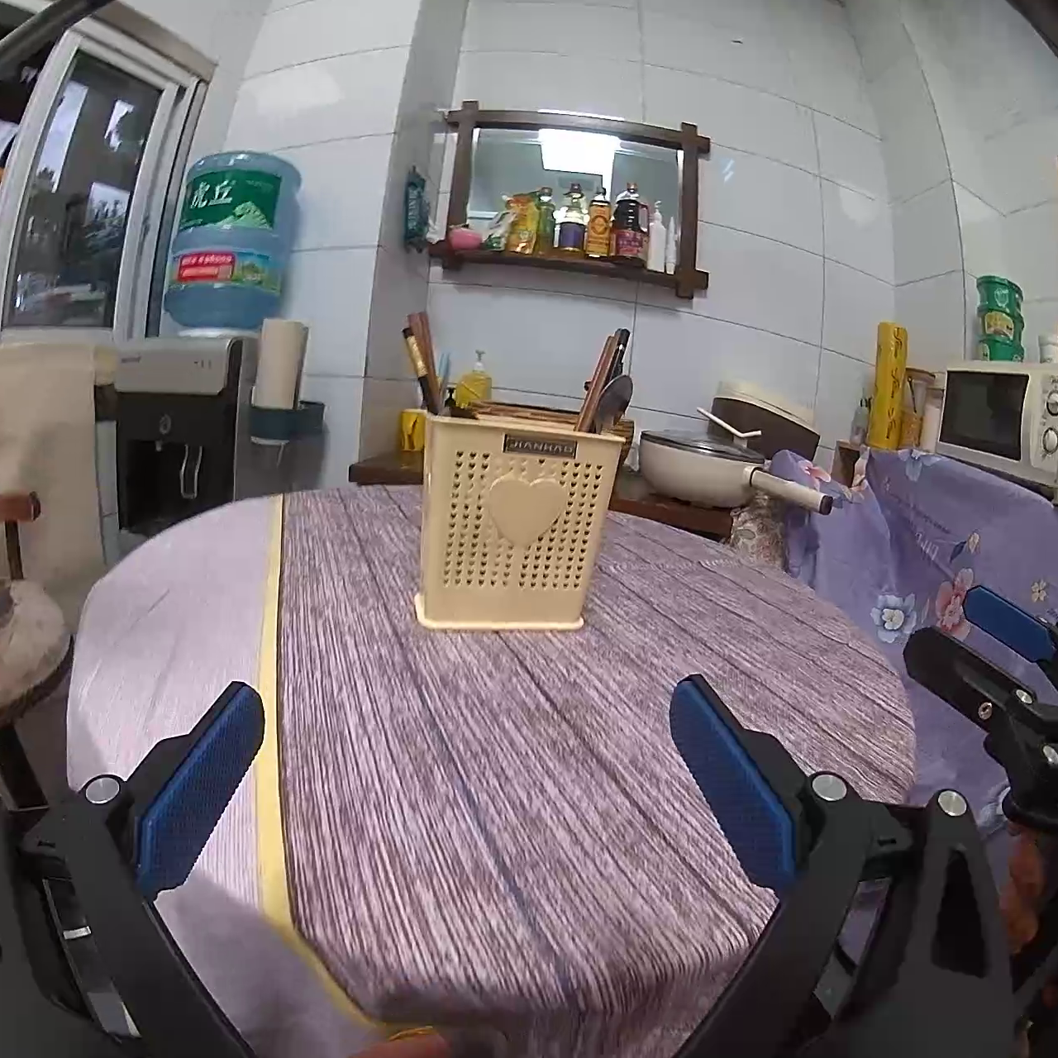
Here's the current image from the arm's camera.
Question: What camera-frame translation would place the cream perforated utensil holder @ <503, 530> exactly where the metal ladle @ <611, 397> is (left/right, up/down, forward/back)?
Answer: right by 9.7cm; up by 11.4cm; forward by 5.1cm

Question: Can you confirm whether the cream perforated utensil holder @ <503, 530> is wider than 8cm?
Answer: yep

